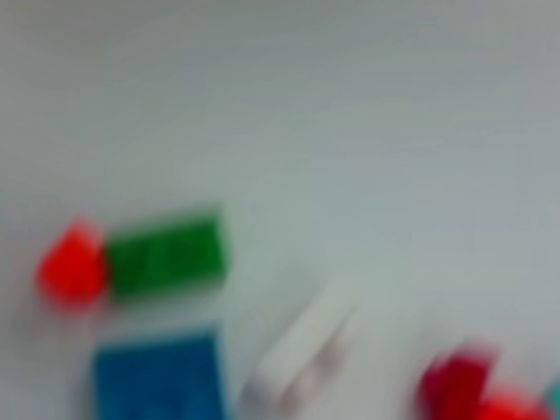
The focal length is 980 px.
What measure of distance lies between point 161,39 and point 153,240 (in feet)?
0.214

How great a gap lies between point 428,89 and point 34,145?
0.115 metres

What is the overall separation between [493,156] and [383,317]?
58 millimetres

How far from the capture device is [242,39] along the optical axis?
29.5cm

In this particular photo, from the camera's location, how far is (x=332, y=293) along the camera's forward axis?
0.271 meters

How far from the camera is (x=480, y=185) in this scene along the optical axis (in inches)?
11.25

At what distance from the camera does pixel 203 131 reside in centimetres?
28.4

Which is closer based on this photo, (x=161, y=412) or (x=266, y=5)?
(x=161, y=412)

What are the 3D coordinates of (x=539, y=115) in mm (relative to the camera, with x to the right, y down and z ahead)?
(74, -27, 295)

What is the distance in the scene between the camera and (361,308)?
0.887 ft

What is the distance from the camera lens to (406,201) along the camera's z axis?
28.2cm

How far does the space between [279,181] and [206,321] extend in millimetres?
46

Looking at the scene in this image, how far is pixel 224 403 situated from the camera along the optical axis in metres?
0.247

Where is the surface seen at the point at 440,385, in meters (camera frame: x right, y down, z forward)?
(0.041, 0.046, 0.256)

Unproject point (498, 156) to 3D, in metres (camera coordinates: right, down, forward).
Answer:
(0.062, -0.015, 0.289)

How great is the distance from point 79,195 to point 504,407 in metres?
0.127

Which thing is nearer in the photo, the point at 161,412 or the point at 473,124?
the point at 161,412

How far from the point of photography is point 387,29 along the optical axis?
30.0cm

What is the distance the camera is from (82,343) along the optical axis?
0.258 metres
